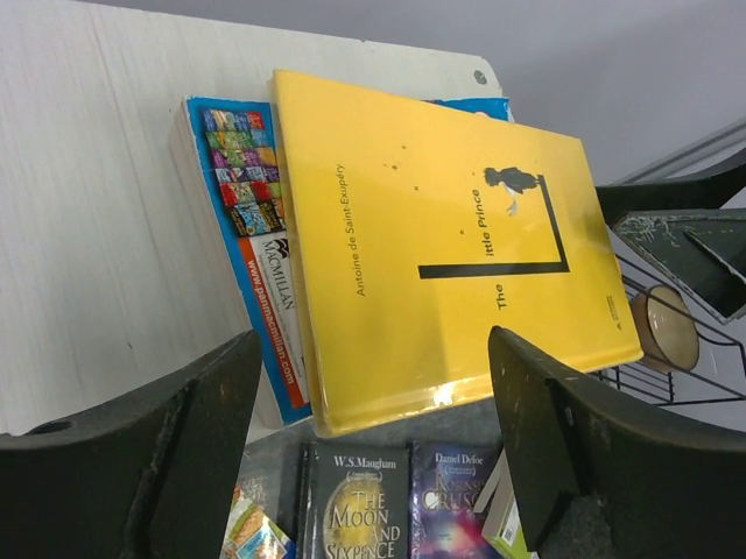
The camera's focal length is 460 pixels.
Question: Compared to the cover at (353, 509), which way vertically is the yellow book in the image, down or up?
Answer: up

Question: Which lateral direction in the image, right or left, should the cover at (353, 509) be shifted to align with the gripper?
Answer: right

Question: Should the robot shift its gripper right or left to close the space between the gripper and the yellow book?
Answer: right

